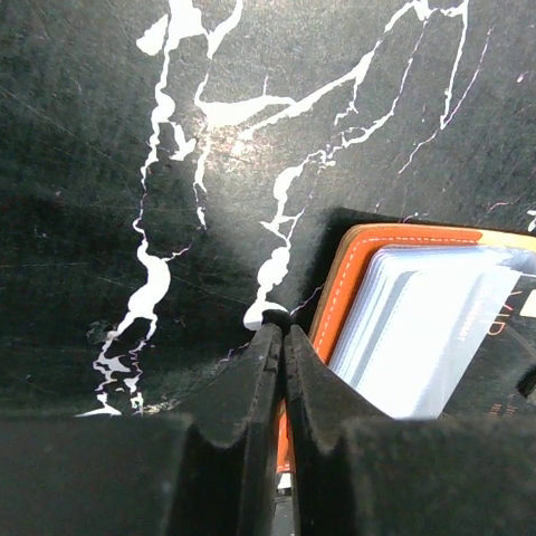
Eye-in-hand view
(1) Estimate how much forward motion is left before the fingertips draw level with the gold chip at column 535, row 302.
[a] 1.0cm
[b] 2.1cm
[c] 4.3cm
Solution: b
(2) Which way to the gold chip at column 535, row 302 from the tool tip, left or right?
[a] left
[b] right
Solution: b
